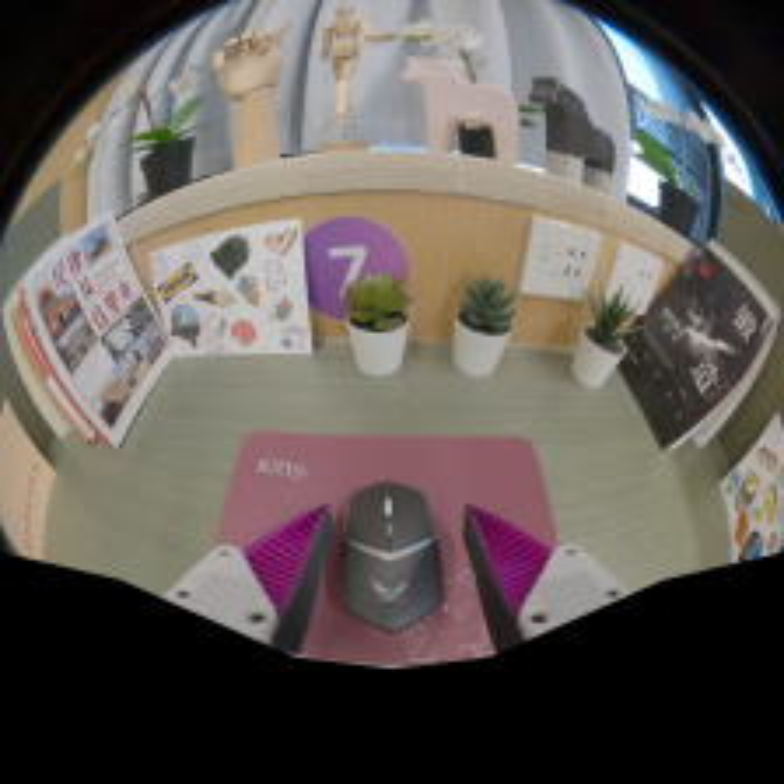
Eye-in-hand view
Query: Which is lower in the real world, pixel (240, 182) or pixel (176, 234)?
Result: Pixel (176, 234)
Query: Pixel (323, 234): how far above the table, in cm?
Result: 13.1 centimetres
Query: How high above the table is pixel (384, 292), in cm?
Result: 8.6 centimetres
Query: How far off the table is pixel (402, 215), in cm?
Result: 14.8 centimetres
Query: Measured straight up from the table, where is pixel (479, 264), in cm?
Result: 10.1 centimetres
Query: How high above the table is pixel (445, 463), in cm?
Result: 0.0 centimetres
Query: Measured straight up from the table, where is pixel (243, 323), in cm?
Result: 4.1 centimetres
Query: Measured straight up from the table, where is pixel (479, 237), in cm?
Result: 13.1 centimetres
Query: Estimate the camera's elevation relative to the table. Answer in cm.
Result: 21.8 centimetres
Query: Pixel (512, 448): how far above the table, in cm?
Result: 0.0 centimetres
